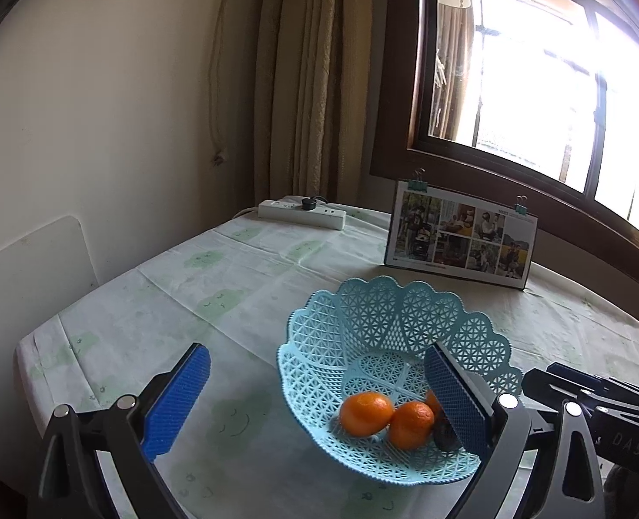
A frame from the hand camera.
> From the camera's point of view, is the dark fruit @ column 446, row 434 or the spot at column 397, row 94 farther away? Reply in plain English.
The more distant is the spot at column 397, row 94.
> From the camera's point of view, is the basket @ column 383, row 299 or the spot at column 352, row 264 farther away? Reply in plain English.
The more distant is the spot at column 352, row 264.
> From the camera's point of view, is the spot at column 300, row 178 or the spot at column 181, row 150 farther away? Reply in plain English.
The more distant is the spot at column 300, row 178.
